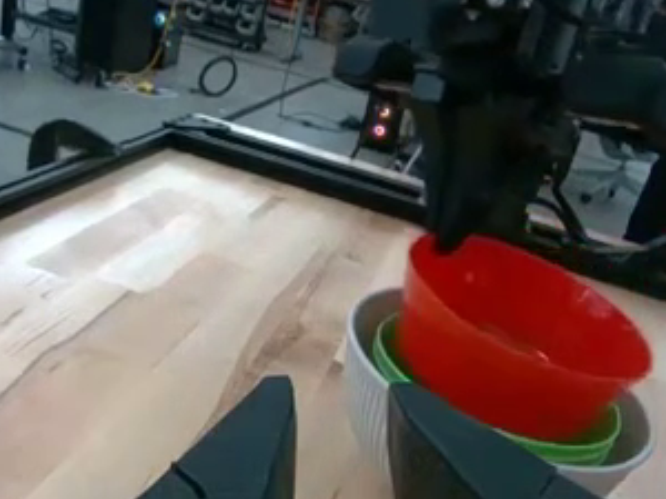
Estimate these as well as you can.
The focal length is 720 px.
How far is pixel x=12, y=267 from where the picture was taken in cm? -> Approximately 49.8 cm.
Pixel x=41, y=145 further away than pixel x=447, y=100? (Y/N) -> Y.
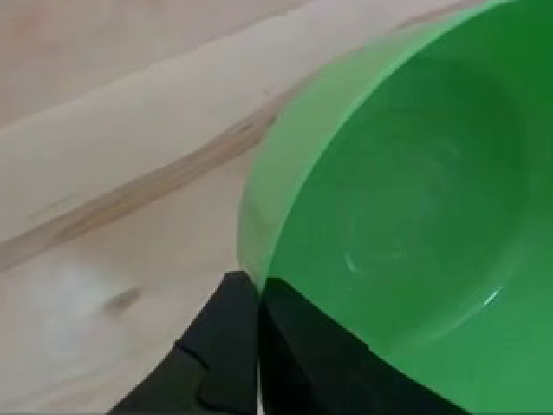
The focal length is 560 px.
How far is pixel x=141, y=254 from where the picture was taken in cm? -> Approximately 25.4 cm.
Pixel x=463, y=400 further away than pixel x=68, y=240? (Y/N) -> N.
